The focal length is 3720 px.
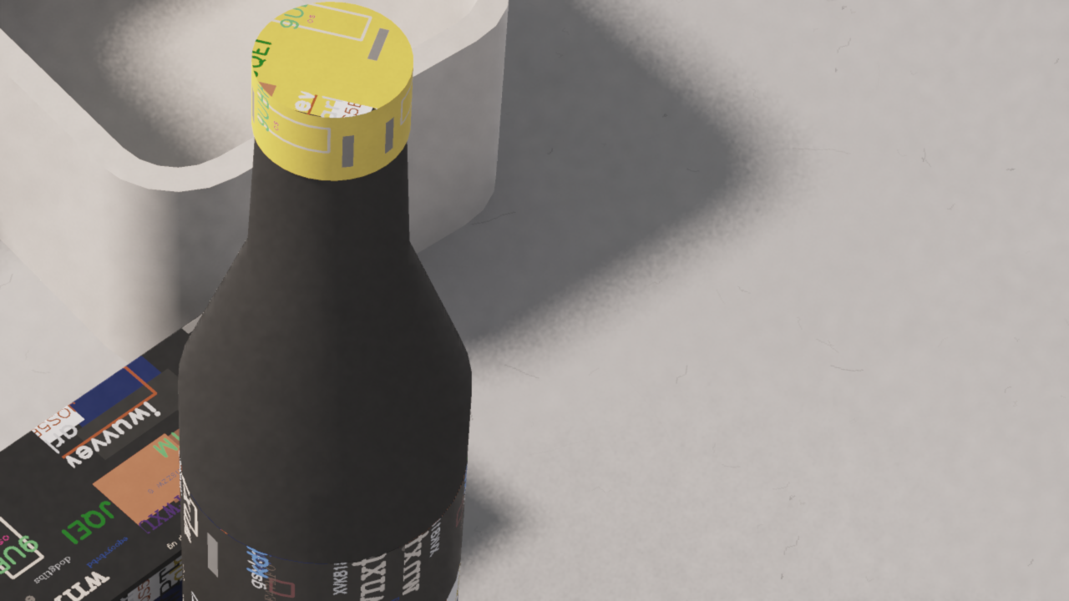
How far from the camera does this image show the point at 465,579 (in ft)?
2.949

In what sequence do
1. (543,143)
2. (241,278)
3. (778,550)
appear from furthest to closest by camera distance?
(543,143) → (778,550) → (241,278)

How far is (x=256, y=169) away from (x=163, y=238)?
0.643ft

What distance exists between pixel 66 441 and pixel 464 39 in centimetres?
14.4

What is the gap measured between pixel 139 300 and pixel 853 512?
18.3cm

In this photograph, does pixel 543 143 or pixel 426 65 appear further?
pixel 543 143

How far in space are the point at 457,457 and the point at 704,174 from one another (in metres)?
0.248

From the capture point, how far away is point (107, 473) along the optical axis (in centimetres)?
86.3

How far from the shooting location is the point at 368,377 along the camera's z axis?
72.8 centimetres

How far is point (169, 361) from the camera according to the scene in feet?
2.908

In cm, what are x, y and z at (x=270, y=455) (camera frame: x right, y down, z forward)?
(-5.2, 3.1, 73.7)

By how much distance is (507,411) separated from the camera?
3.063 feet

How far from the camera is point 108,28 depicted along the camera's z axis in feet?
3.310

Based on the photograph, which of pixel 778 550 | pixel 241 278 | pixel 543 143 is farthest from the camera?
pixel 543 143

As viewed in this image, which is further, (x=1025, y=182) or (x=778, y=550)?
(x=1025, y=182)

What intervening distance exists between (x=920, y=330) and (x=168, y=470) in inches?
8.25

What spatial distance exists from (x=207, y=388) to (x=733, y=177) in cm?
27.9

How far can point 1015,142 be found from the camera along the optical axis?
3.296 feet

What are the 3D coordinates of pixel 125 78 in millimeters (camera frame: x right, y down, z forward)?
(-110, -59, 997)

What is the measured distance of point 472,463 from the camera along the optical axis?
922 mm

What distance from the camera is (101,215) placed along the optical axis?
90.2cm

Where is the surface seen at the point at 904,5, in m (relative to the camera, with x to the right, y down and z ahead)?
(0.103, -0.082, 1.037)
